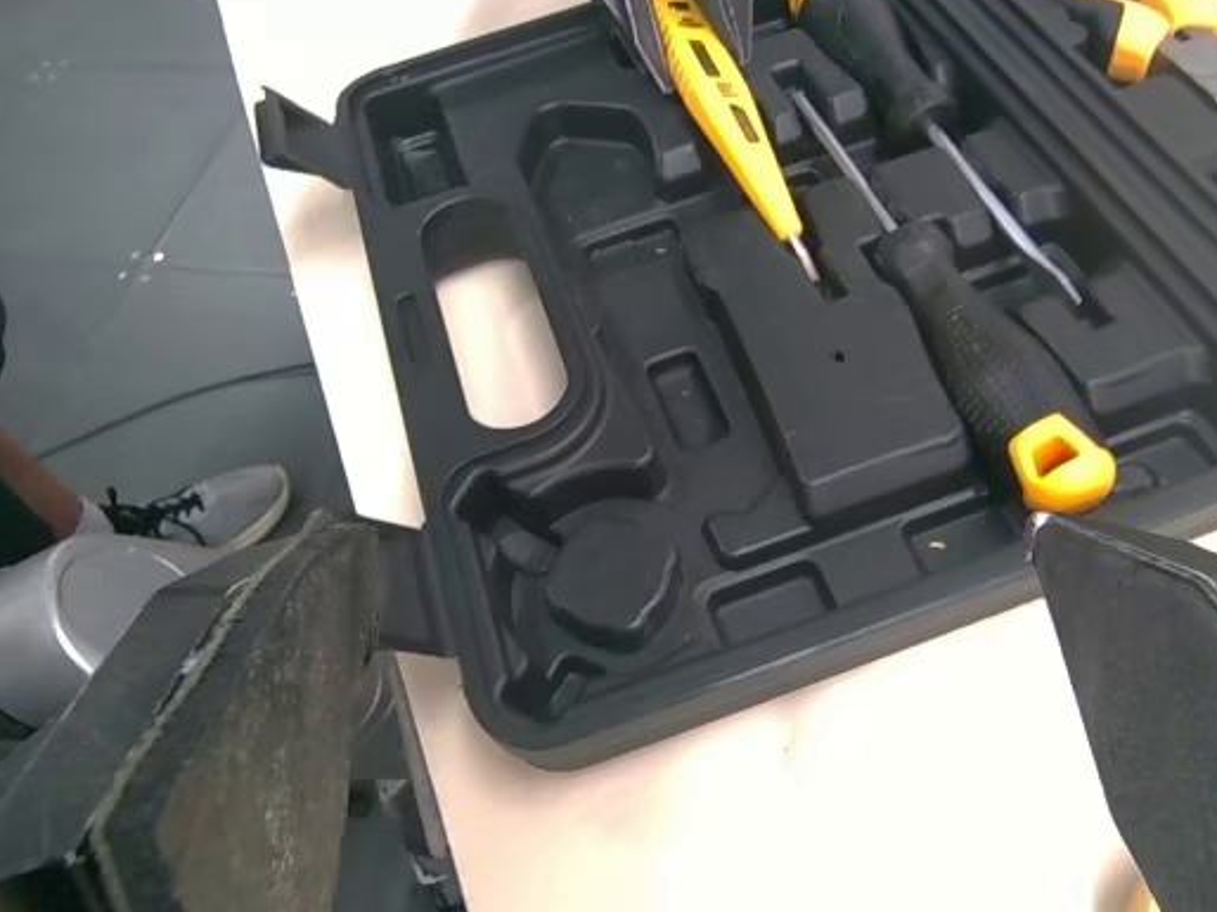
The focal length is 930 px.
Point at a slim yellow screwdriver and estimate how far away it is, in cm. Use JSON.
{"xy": [704, 72], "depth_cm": 27.5}
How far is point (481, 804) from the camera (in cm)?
20.7
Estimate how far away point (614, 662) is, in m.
0.203
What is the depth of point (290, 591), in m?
0.076
